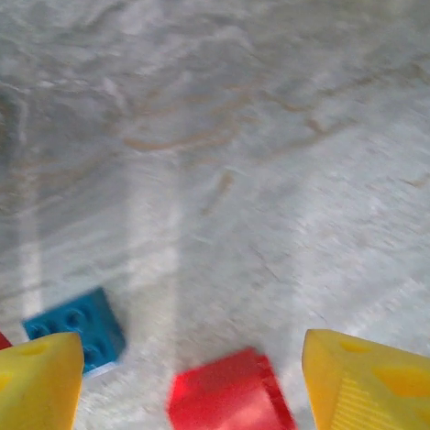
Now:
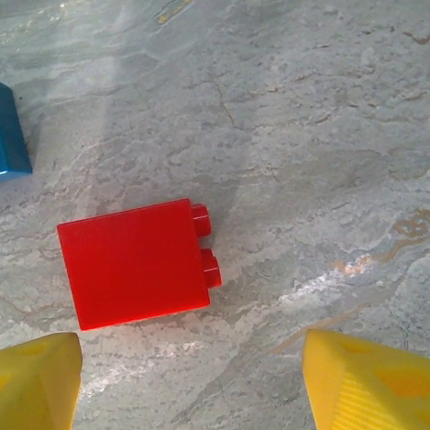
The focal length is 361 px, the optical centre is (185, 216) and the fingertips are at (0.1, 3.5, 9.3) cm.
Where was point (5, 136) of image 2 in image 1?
[107, 331]
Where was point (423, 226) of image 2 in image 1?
out of view
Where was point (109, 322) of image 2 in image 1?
out of view
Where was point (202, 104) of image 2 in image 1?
[249, 269]
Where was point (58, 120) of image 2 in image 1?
[140, 302]
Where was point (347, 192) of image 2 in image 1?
[384, 317]
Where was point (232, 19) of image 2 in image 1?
[259, 199]
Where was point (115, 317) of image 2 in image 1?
out of view
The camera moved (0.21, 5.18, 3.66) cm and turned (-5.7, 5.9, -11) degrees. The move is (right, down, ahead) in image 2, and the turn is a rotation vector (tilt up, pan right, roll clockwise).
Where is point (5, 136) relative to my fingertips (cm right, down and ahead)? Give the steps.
In image 1: (107, 331)
Lens distortion: small
Corrected for the turn = (107, 331) rotated by (5.7, -5.9, 11) degrees = (52, 275)
Disparity in y = 275 - 136 = 139 px
Pixels from centre = 275 - 216 = 59 px
Depth = (focal length · move down - pixels from centre · move ahead) / disparity = (361 · 5.18 - 59 · 3.66) / 139 = (1869.98 - 215.94) / 139 = 1654.04 / 139 = 11.9 cm
Right of the camera = (x - centre x) · depth / focal length = (5 - 185) · 11.9 / 361 = -5.9 cm
Down from the camera = (y - centre y) · depth / focal length = (136 - 216) · 11.9 / 361 = -2.6 cm
Offset = (right, down, depth) - fingertips = (-5.9, -2.6, 11.9) - (0.1, 3.5, 9.3) = (-6.0, -6.1, 2.6) cm
Between the fingers? no
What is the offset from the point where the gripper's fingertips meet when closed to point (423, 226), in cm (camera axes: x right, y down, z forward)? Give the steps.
In image 1: out of view, so can't triangulate
Estimated depth ≈ 13.4 cm
Right of the camera ≈ 9.0 cm
Down from the camera ≈ 0.4 cm
Offset = (right, down, depth) - fingertips = (9.0, 0.4, 13.4) - (0.1, 3.5, 9.3) = (8.9, -3.1, 4.1) cm
Between the fingers? no
